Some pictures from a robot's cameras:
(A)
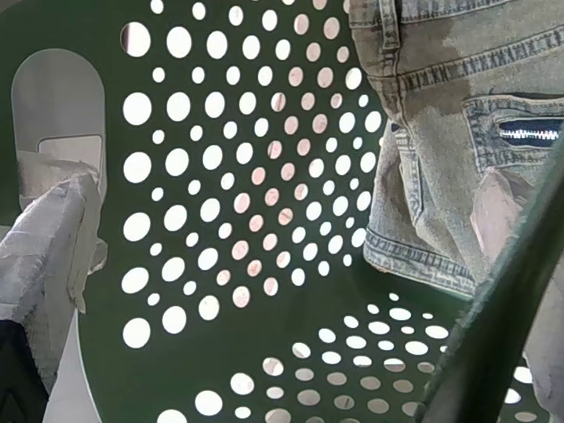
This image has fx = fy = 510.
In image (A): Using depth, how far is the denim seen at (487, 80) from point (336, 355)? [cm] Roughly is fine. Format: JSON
{"answer_cm": 24}
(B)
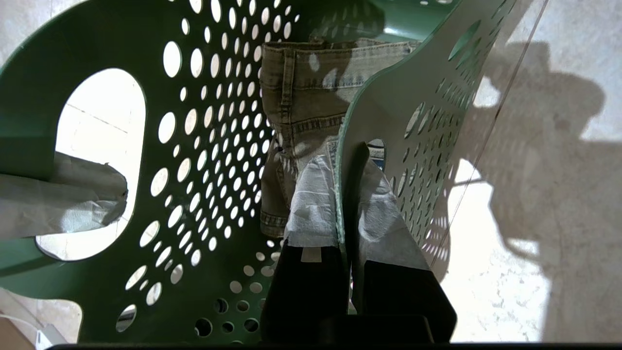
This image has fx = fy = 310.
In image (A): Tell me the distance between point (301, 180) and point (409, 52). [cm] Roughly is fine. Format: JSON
{"answer_cm": 13}
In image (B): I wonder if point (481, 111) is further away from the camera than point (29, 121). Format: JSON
{"answer": true}
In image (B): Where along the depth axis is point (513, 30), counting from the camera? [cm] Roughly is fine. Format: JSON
{"answer_cm": 33}
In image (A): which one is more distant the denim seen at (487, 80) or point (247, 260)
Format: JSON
{"answer": "point (247, 260)"}
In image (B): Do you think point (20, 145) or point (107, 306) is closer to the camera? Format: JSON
{"answer": "point (20, 145)"}
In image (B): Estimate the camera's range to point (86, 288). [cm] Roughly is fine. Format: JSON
{"answer_cm": 16}
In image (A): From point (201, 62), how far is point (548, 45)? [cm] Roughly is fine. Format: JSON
{"answer_cm": 23}
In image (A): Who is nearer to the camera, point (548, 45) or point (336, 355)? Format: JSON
{"answer": "point (548, 45)"}
